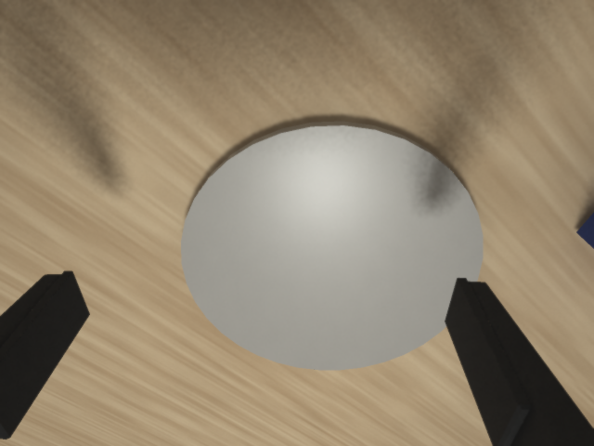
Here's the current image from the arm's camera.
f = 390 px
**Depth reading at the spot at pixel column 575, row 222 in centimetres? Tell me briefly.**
Looks like 12.0cm.

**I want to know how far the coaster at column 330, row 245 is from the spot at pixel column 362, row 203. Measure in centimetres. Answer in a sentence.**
The distance is about 1.8cm.

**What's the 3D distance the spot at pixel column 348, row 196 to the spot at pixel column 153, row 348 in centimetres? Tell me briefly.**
10.3cm

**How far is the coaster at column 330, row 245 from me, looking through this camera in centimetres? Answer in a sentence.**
It's roughly 12.3cm from the lens.

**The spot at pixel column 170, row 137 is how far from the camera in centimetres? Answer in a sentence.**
The camera is 11.1cm from the spot at pixel column 170, row 137.

